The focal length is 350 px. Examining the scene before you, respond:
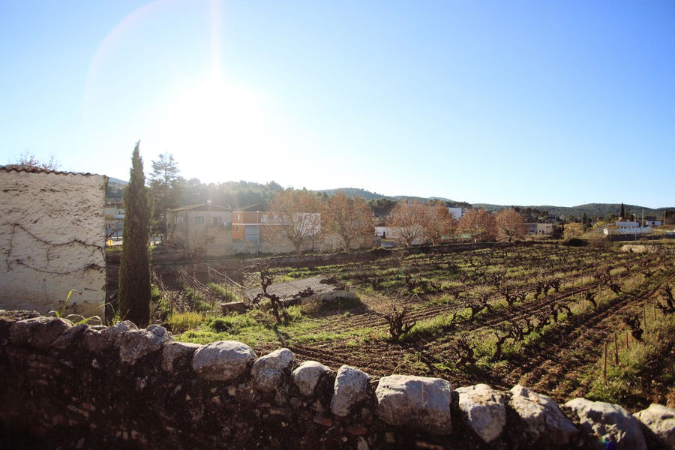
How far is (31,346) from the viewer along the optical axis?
402 cm

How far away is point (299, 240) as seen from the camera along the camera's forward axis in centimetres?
3306

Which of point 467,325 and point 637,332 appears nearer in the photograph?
point 637,332

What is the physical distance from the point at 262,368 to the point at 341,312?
9667 millimetres

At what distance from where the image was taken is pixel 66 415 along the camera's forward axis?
3.80m

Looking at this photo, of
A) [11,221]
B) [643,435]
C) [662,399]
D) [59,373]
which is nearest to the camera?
[643,435]

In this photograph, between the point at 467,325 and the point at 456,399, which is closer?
the point at 456,399

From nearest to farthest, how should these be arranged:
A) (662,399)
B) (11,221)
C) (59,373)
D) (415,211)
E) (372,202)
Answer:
(59,373)
(662,399)
(11,221)
(415,211)
(372,202)

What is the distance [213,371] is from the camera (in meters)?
3.23

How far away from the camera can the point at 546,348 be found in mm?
8242

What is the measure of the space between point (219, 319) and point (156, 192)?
33589 mm

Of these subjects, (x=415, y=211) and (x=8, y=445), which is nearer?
(x=8, y=445)

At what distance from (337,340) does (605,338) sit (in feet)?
22.3

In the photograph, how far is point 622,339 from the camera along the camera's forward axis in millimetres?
8680

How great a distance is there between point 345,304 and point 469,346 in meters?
6.24

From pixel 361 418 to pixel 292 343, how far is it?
576cm

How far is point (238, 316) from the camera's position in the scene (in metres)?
11.0

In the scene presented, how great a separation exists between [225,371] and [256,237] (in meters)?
34.9

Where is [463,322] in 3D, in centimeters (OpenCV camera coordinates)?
(376, 293, 1049)

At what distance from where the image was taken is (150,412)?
338cm

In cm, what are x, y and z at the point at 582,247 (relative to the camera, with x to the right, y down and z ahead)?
(2823, 264, 4041)

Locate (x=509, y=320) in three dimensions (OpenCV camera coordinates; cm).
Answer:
(528, 293, 1075)

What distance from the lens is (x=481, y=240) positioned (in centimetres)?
5309
